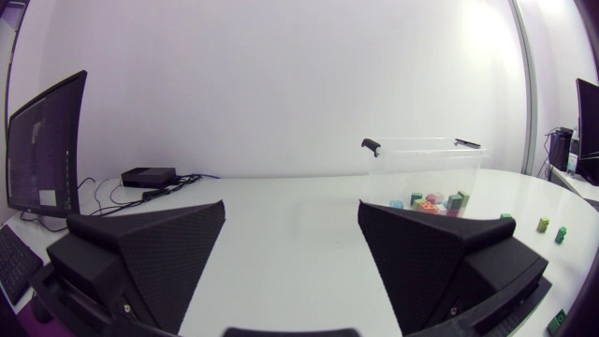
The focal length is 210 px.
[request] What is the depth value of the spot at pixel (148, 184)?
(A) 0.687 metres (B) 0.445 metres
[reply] A
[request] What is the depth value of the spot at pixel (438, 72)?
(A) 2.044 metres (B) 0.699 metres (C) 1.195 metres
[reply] B
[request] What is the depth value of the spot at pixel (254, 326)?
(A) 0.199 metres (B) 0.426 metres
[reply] A
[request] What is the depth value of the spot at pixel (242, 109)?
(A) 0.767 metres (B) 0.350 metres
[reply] A
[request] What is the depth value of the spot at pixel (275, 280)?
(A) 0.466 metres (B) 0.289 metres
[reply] B
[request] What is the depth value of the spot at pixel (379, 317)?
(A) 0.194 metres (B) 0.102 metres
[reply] A
